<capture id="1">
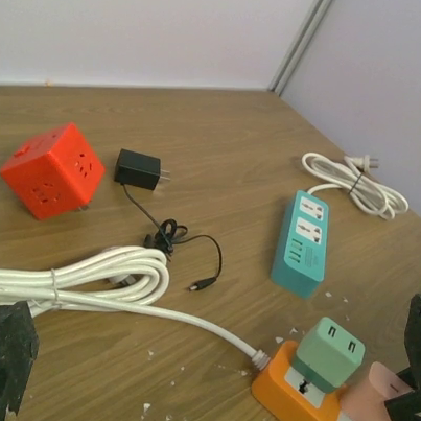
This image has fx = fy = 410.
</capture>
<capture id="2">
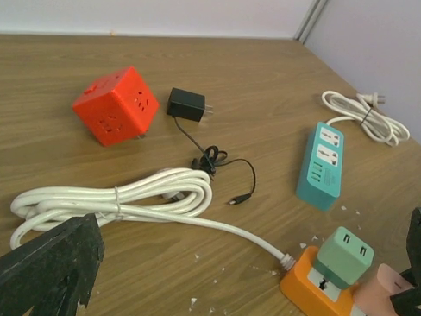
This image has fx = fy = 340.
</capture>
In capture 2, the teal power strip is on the right.
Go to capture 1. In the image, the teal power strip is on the right.
